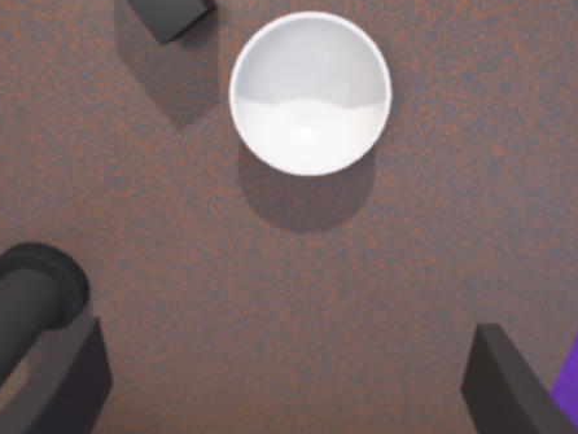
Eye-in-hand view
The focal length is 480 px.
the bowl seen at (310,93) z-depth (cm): 36.8
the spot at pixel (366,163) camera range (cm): 39.4
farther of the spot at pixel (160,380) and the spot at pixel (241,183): spot at pixel (160,380)
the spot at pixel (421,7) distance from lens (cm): 34.2
